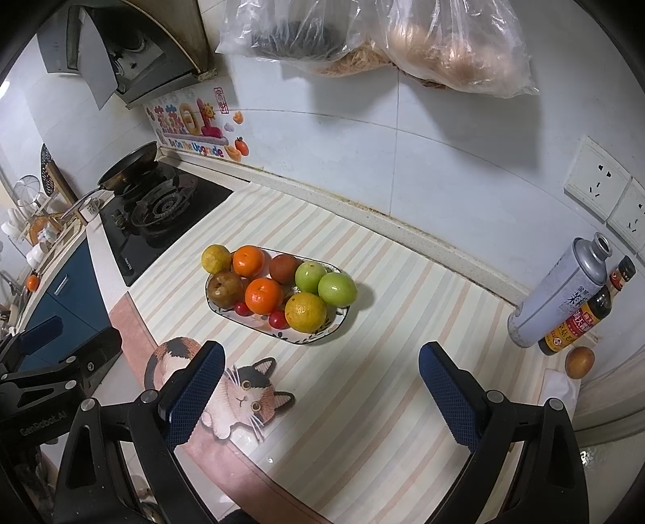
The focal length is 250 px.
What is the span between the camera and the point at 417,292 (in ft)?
1.377

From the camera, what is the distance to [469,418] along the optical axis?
6.0 cm

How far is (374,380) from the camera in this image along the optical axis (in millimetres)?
342

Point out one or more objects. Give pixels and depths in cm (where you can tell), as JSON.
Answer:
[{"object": "brown pear", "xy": [224, 288], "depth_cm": 38.9}, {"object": "lone brownish-orange fruit", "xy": [579, 357]}, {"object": "oval patterned plate", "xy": [326, 332], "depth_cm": 37.0}, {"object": "silver can", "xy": [560, 292]}, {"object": "sauce bottle", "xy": [581, 320]}]

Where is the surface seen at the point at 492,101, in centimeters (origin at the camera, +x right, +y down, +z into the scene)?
(20.8, -20.9, 19.2)

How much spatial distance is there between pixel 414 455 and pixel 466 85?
1.443ft

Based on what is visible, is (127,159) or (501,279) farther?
(127,159)

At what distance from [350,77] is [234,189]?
48.2 centimetres

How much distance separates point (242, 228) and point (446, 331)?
483 mm

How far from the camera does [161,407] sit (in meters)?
0.062

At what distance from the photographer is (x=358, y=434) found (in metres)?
0.297

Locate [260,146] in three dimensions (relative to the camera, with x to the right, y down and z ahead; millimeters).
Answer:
(-151, -319, 550)

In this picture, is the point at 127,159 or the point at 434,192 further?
the point at 127,159

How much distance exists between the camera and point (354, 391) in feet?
1.101

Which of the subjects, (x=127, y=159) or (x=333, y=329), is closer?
(x=333, y=329)

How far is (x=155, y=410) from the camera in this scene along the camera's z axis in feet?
0.197

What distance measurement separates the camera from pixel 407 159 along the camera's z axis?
0.348 m

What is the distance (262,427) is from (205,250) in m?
0.316
